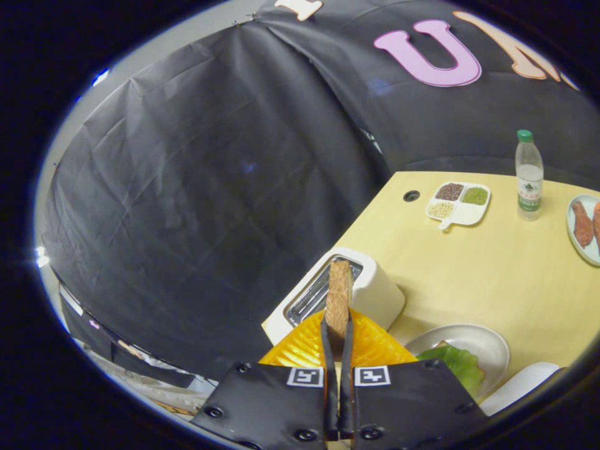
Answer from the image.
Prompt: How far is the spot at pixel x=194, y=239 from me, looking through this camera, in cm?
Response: About 72.6 cm.

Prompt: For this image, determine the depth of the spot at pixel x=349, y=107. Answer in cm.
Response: About 68.5 cm.

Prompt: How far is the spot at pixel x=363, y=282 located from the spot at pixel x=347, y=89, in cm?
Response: It's about 78.6 cm.

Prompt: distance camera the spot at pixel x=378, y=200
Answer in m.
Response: 0.660 m, roughly.

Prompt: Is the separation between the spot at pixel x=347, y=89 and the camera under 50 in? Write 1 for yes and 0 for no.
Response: 1

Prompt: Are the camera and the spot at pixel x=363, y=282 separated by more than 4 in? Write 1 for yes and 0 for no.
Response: 1

